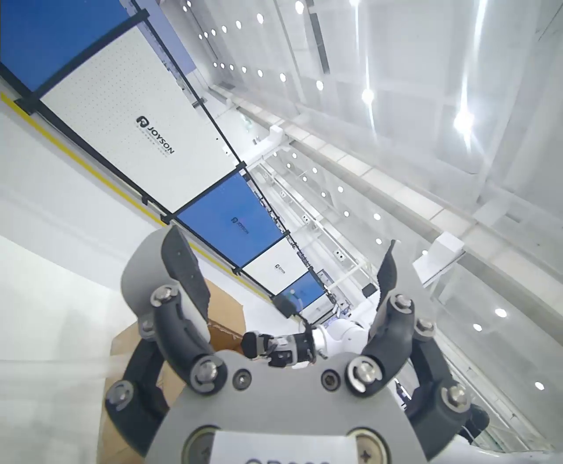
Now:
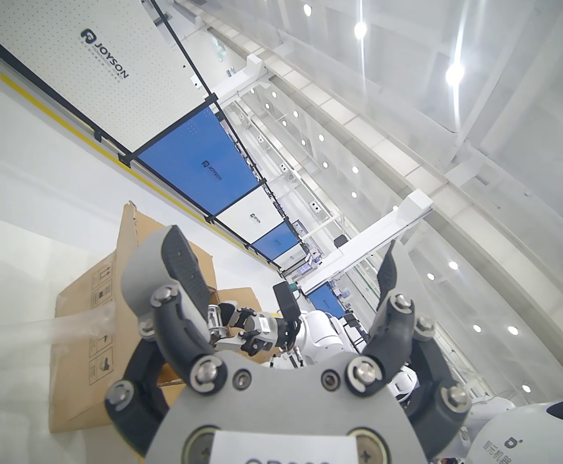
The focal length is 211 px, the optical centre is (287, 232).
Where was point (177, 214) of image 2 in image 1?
[208, 267]
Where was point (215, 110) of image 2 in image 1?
[243, 172]
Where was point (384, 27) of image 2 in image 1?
[389, 90]
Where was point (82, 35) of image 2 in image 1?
[138, 121]
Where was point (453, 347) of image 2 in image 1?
[514, 411]
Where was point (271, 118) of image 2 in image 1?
[292, 176]
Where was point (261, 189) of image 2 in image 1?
[285, 240]
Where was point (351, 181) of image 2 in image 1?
[374, 228]
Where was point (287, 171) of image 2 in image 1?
[309, 222]
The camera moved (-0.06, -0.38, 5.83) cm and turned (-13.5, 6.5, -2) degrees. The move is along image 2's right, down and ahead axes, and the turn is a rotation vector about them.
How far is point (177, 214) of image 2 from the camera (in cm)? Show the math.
Same point in image 1: (208, 267)
Lens distortion: small
With the camera's turn undone = (208, 267) rotated by (13.5, -6.5, 2) degrees = (180, 214)
Parallax in x = 180 − 177 = 3 px, too small to triangulate
Depth ≈ 257.4 cm
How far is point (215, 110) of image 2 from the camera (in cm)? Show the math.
Same point in image 1: (243, 172)
Lens distortion: small
With the camera's turn undone = (243, 172) rotated by (13.5, -6.5, 2) degrees = (214, 108)
Parallax in y = 108 − 110 = -2 px, too small to triangulate
Depth ≈ 224.1 cm
